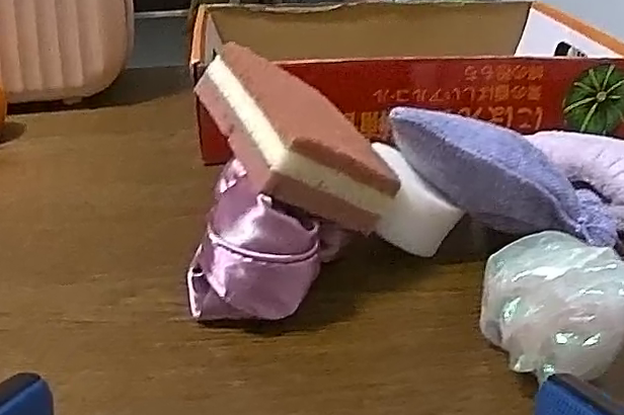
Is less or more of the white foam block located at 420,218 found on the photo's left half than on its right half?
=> Less
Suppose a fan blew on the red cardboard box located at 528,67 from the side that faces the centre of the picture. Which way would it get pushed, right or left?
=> Right
